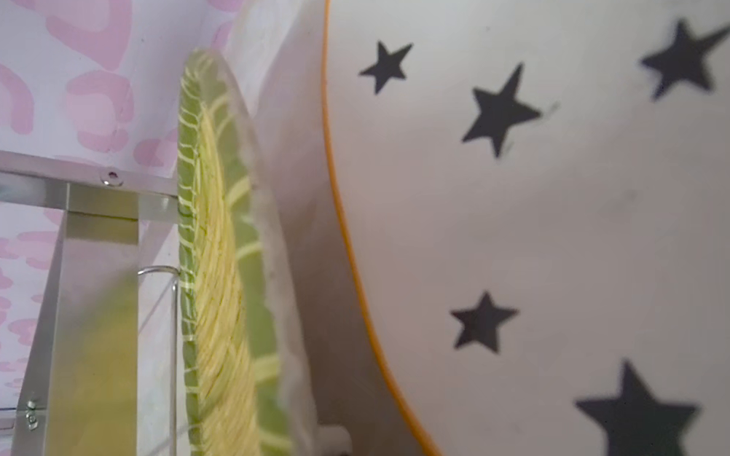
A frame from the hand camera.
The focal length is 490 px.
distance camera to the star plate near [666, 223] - 7.3 centimeters
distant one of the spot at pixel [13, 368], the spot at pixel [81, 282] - the spot at pixel [13, 368]
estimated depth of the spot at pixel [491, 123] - 9.7 centimeters
